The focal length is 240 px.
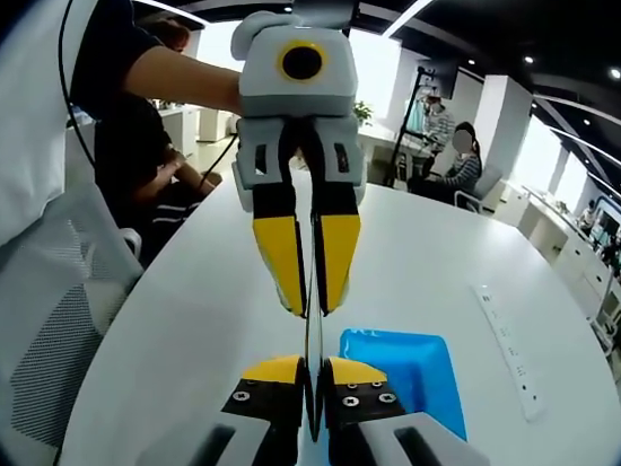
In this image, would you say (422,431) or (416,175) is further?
(416,175)

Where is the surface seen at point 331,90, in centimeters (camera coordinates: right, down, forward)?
(1.2, -9.0, 13.0)

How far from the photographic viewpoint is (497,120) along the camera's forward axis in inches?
103.80

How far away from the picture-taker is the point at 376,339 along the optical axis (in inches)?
8.53

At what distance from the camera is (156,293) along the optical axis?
0.264 meters

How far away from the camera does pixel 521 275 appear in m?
0.454

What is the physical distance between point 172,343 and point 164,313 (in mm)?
47

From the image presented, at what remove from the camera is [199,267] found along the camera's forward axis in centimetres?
32.1

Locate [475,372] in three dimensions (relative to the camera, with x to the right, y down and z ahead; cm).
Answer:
(22.6, 18.7, 22.5)

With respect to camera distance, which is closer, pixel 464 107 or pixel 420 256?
pixel 420 256

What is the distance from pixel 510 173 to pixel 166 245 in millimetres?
4777

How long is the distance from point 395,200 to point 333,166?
594 millimetres

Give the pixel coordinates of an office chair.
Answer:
(57, 335)

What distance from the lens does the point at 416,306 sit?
32.5 cm

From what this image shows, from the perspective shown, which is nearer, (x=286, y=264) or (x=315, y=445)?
(x=286, y=264)

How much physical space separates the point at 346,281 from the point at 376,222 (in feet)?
1.450

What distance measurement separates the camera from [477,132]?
320.1 centimetres

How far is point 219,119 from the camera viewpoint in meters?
3.539
